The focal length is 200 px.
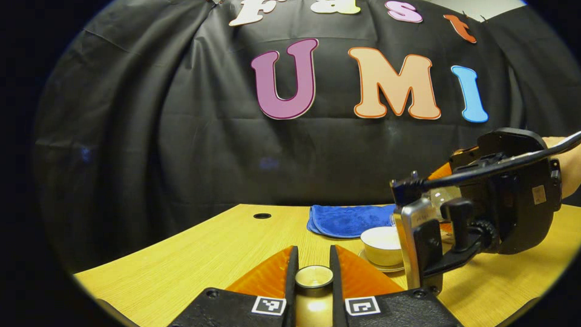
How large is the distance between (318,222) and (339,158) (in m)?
0.294

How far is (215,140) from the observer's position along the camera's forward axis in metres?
0.675

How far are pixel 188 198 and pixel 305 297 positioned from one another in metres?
0.645

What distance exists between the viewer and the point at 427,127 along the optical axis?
1.827 ft

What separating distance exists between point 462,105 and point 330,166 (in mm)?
609

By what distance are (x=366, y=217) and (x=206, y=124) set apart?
2.007 feet

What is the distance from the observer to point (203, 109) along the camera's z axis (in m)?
0.634

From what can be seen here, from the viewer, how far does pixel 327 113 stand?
0.621 m

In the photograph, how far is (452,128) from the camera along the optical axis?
53.2cm

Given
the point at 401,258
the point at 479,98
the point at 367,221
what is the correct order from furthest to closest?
the point at 479,98, the point at 367,221, the point at 401,258

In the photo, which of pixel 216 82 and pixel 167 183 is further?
pixel 216 82

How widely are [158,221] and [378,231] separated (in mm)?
682

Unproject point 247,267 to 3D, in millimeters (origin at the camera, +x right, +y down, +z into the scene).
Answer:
(-70, 172, 246)

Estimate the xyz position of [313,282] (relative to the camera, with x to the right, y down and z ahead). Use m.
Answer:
(0.011, 0.080, 0.096)

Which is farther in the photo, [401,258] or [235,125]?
[235,125]

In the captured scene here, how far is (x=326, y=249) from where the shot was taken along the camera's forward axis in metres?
0.319

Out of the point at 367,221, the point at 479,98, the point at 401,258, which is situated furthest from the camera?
the point at 479,98

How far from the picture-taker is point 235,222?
0.480 meters

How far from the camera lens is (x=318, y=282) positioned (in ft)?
0.312

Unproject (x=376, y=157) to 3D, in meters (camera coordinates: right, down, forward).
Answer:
(0.285, -0.024, 0.611)

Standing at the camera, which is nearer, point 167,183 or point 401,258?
point 401,258

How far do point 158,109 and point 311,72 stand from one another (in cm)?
51.8

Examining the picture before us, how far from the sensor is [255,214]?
0.570 metres
